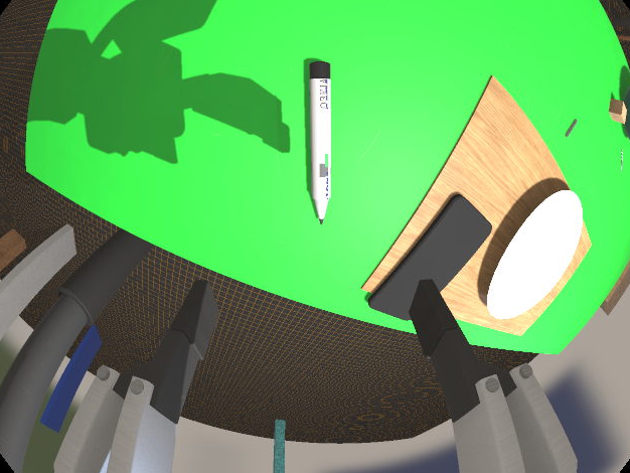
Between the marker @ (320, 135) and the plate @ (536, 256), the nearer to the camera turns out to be the marker.
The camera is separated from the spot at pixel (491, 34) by 124 millimeters.
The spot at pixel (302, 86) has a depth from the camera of 159 millimeters.
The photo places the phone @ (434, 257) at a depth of 229 millimeters.
